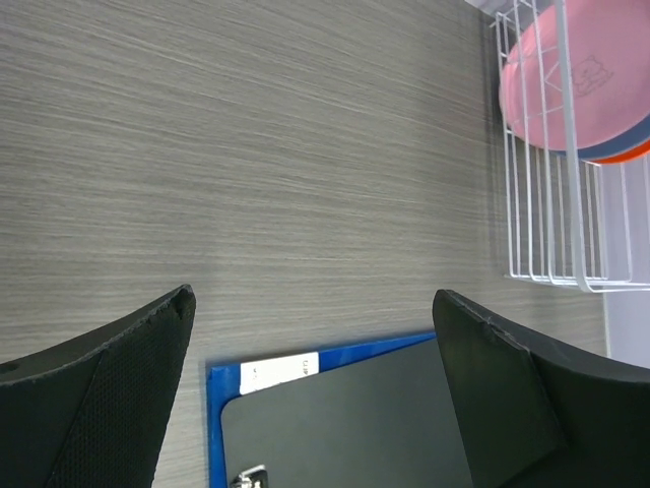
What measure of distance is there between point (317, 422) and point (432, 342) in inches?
6.08

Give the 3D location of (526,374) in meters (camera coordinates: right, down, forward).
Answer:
(0.043, 0.028, 0.085)

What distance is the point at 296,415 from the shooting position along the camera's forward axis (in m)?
0.335

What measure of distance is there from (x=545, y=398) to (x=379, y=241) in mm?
342

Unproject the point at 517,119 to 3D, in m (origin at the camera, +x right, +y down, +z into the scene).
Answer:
(0.255, -0.168, 0.526)

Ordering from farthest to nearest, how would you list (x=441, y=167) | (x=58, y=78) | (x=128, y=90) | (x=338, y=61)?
1. (x=441, y=167)
2. (x=338, y=61)
3. (x=128, y=90)
4. (x=58, y=78)

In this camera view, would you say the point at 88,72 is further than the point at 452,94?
No

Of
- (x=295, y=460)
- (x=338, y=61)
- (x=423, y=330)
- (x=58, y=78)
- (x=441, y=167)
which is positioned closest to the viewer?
(x=58, y=78)

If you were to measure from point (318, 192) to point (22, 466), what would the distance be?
332mm

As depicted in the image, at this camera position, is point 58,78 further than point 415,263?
No

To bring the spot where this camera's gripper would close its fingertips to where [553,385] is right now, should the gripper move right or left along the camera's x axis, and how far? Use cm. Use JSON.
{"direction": "right", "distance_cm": 4.7}

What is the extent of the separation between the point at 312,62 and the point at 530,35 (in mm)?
329

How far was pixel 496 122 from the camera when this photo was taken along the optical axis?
1.820 ft

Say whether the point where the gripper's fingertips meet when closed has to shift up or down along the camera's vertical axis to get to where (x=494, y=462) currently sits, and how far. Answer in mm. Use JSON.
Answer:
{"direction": "down", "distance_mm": 37}

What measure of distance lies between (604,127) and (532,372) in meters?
0.508

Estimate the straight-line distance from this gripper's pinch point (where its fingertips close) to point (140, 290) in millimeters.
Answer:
193

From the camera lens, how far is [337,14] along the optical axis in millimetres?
417

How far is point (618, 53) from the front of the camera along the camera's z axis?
1.517 feet

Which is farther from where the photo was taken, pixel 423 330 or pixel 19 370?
pixel 423 330

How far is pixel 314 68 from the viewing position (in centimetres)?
39.4

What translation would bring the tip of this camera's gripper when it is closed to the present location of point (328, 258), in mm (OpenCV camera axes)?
(6, -6, 233)

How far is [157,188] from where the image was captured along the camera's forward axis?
30.3 cm

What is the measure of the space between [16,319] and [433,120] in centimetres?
44.8

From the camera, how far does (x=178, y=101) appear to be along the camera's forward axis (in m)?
0.318

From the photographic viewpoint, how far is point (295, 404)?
0.335 meters

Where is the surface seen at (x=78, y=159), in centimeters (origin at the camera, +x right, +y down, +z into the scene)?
(-17.3, -6.1, 27.6)

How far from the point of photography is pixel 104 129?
28.7 centimetres
